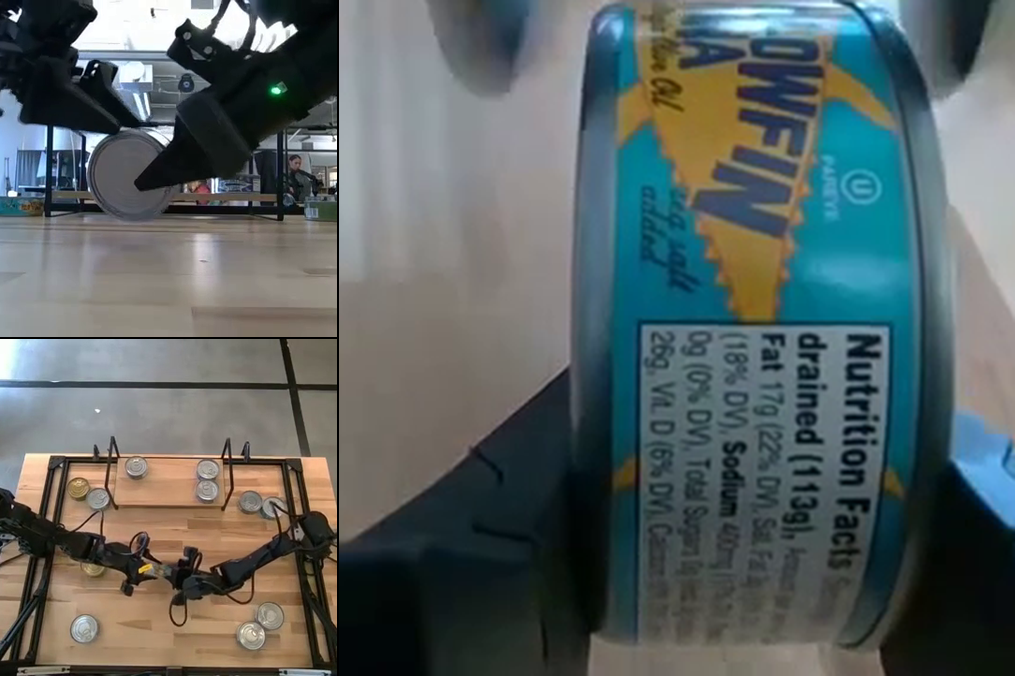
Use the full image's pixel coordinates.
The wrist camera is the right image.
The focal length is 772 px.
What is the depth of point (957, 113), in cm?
26.2
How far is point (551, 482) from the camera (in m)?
0.069
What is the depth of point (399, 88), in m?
0.197
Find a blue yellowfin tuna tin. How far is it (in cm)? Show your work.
Location: (750, 302)
Opposite edges: (573, 317), (952, 329)
Apparent span = √((952 - 573)² + (329 - 317)²) = 379 px
Physical span ≈ 3.4 cm
Depth = focal length · physical span / apparent span = 772 · 3.4 / 379 = 6.9 cm
